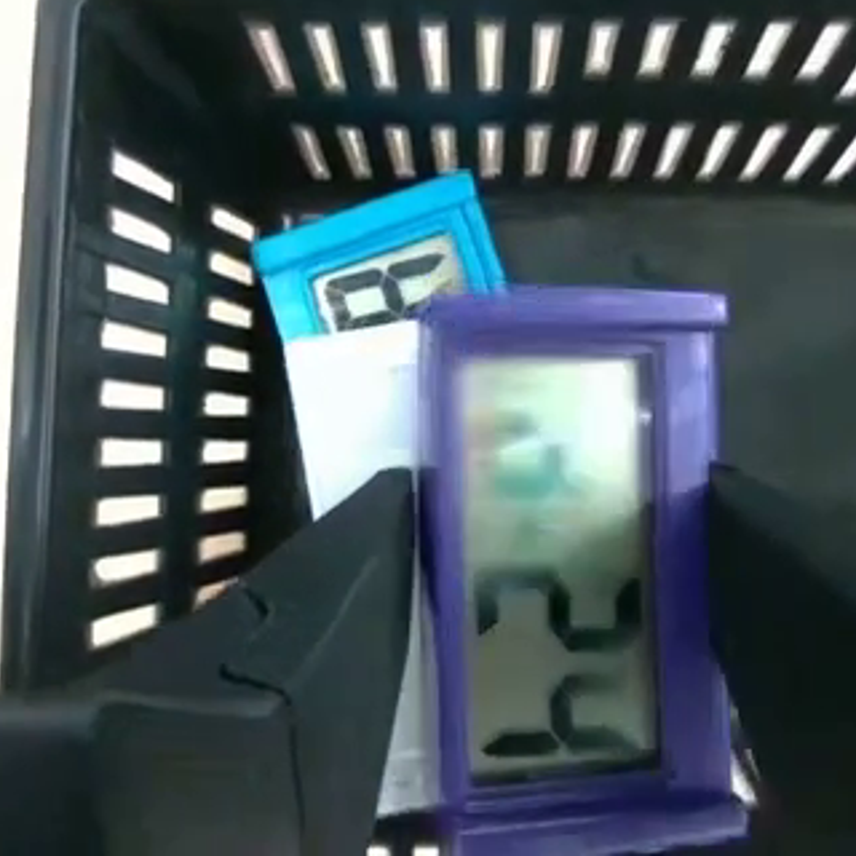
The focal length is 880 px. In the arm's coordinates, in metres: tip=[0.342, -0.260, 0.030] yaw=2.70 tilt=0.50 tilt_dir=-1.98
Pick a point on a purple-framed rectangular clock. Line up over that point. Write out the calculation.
Purple-framed rectangular clock: at (571, 560)
Where the gripper would land: (575, 520)
Offset right in the picture: about -0.001 m
Offset up in the picture: about -0.005 m
Picture right, in the arm's axes = (cos(yaw), sin(yaw)) = (cos(2.70), sin(2.70)) = (-0.904, 0.427)
Picture up, in the arm's axes = (-sin(yaw), cos(yaw)) = (-0.427, -0.904)
Move = offset right * picture right + offset up * picture up = -0.001 * (-0.904, 0.427) + (-0.005) * (-0.427, -0.904) = (0.003, 0.004) m
New position = tip + move = (0.342, -0.260) + (0.003, 0.004) = (0.345, -0.256) m
Length of the move = sqrt(0.003^2 + 0.004^2) = 0.005 m
Lined up before moving (within 0.02 m)? 0.005 < 0.02, so yes
